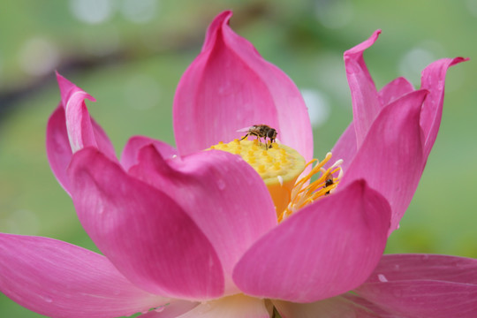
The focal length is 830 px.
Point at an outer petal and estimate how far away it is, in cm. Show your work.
Pixel: (318, 249)
Endpoints: (242, 290), (389, 208)
Size in the image = √((389 − 242)² + (290 − 208)²) = 168 px
True size ≈ 4.0 cm
Depth = focal length × true size ÷ size in the image = 830 × 4.0 ÷ 168 = 19.8 cm
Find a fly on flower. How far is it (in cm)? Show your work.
Pixel: (261, 132)
Endpoints: (238, 130), (276, 136)
Size in the image = √((276 − 238)² + (136 − 130)²) = 38 px
True size ≈ 1.2 cm
Depth = focal length × true size ÷ size in the image = 830 × 1.2 ÷ 38 = 26.2 cm
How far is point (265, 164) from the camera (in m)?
0.242
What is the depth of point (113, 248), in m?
0.208
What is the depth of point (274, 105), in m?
0.279
